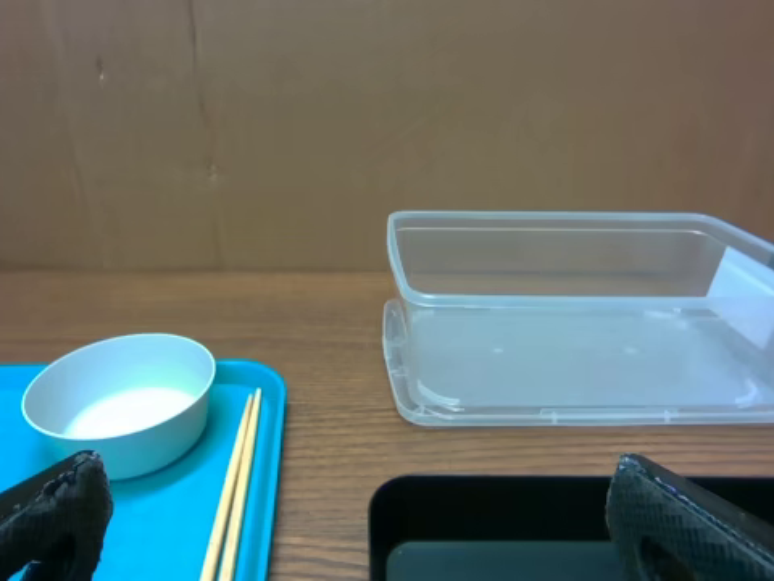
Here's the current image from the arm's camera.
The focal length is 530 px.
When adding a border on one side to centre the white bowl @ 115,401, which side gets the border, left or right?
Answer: Left.
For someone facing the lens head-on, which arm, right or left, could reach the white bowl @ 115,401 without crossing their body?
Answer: Right.
